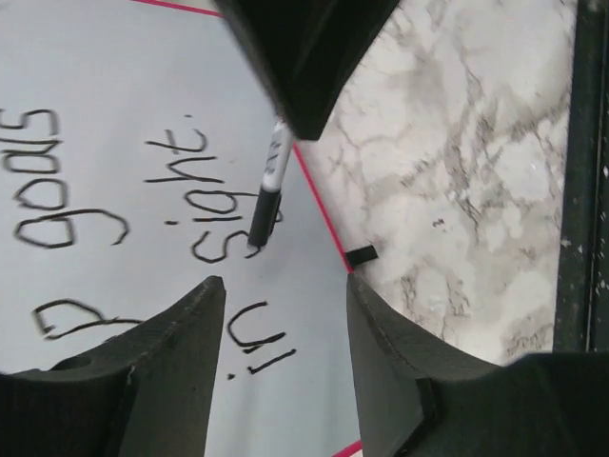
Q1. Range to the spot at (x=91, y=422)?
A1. Around 0.055 metres.

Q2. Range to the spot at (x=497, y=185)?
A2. Around 0.343 metres.

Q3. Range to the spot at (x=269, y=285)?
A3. Around 0.302 metres.

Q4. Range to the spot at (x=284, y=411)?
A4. Around 0.262 metres.

